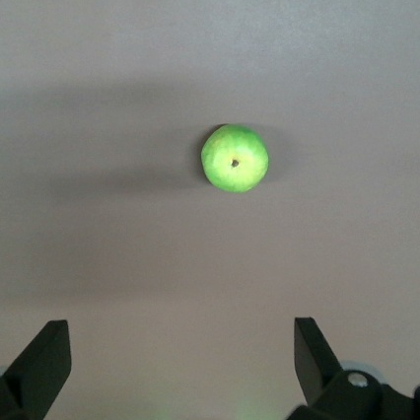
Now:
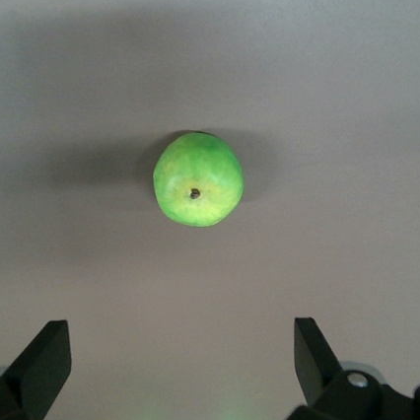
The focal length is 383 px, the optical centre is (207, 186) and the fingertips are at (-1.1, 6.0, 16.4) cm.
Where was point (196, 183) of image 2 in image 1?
[236, 154]
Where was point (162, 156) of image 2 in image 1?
[209, 138]
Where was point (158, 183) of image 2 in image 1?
[207, 156]
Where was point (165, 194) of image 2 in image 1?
[213, 163]
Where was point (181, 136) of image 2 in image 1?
[223, 126]
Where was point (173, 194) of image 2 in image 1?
[219, 162]
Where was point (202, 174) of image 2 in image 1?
[241, 147]
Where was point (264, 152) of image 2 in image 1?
[283, 143]
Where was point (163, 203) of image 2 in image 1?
[210, 170]
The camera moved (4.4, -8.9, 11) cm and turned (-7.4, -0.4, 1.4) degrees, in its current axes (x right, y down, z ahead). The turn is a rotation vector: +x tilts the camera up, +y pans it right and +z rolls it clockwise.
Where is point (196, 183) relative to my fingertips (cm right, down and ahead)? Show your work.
Match in image 1: (236, 154)
Lens distortion: small
With the camera's turn undone = (236, 154) rotated by (7.4, 0.4, -1.4) degrees = (238, 103)
Shift in y = 103 − 183 = -80 px
Pixels from centre = 103 − 186 = -83 px
Depth = (focal length × move down − pixels from centre × move ahead) ÷ shift = (383 × (-8.9) − (-83) × 11) ÷ (-80) = (-3408.7 − (-913)) ÷ (-80) = -2495.7 ÷ (-80) = 31.2 cm
Right of the camera = (x − centre x) × depth ÷ focal length = (196 − 207) × 31.2 ÷ 383 = -0.9 cm
Down from the camera = (y − centre y) × depth ÷ focal length = (183 − 186) × 31.2 ÷ 383 = -0.2 cm
From the fingertips = (right, down, depth) − fingertips = (-0.9, -0.2, 31.2) − (-1.1, 6.0, 16.4) = (0.2, -6.2, 14.8) cm
Would the fingertips close on that exact spot? no
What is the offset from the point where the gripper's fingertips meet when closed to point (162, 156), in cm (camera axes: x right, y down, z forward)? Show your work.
Match in image 1: (209, 138)
Lens distortion: small
With the camera's turn undone = (209, 138) rotated by (7.4, 0.4, -1.4) degrees = (210, 87)
Shift in y = 87 − 156 = -69 px
Pixels from centre = 87 − 186 = -99 px
Depth = (focal length × move down − pixels from centre × move ahead) ÷ shift = (383 × (-8.9) − (-99) × 11) ÷ (-69) = (-3408.7 − (-1089)) ÷ (-69) = -2319.7 ÷ (-69) = 33.6 cm
Right of the camera = (x − centre x) × depth ÷ focal length = (162 − 207) × 33.6 ÷ 383 = -3.9 cm
Down from the camera = (y − centre y) × depth ÷ focal length = (156 − 186) × 33.6 ÷ 383 = -2.6 cm
From the fingertips = (right, down, depth) − fingertips = (-3.9, -2.6, 33.6) − (-1.1, 6.0, 16.4) = (-2.8, -8.6, 17.2) cm
Would the fingertips close on that exact spot? no
